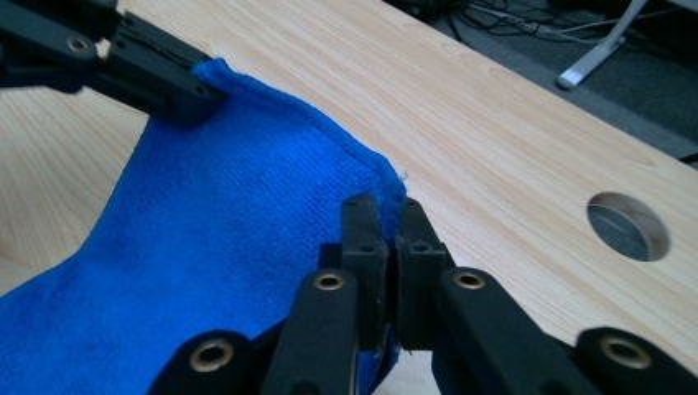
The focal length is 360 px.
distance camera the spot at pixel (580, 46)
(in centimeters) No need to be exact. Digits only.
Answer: 158
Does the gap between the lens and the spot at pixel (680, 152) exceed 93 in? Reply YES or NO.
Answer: NO
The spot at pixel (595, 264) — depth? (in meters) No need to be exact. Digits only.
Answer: 0.20
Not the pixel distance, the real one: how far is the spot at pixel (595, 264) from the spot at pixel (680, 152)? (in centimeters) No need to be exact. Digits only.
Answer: 148
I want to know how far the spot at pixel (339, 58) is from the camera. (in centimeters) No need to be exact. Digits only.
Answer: 29
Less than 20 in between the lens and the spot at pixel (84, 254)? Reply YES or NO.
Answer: YES
